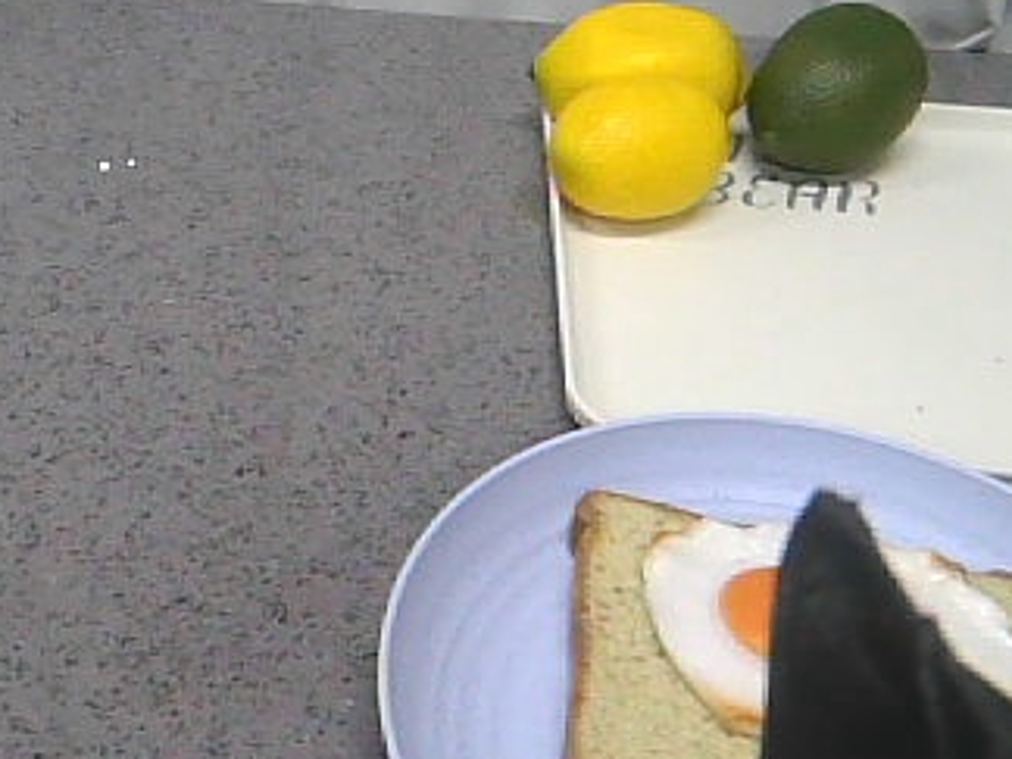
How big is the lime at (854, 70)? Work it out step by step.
True size ~ 7.7 cm
Opposite edges: (768, 157), (902, 23)
Size in pixels = sqrt((902 - 768)**2 + (157 - 23)**2) = 190 px
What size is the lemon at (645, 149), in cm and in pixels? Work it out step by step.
True size ~ 7.0 cm
Opposite edges: (551, 149), (729, 149)
Size in pixels = 729 - 551 = 178 px
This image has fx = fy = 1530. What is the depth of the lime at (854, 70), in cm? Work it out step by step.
Distance from the camera = focal length * true size / size in pixels = 1530 * 7.7 / 190 = 62.0 cm
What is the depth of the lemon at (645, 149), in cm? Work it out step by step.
Distance from the camera = focal length * true size / size in pixels = 1530 * 7.0 / 178 = 60.2 cm
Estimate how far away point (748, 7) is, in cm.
78.5
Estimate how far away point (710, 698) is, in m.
0.38
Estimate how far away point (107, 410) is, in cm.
50.8
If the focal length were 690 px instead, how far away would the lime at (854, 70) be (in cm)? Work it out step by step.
Distance from the camera = focal length * true size / size in pixels = 690 * 7.7 / 190 = 28.0 cm
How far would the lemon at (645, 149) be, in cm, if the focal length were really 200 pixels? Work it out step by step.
Distance from the camera = focal length * true size / size in pixels = 200 * 7.0 / 178 = 7.9 cm
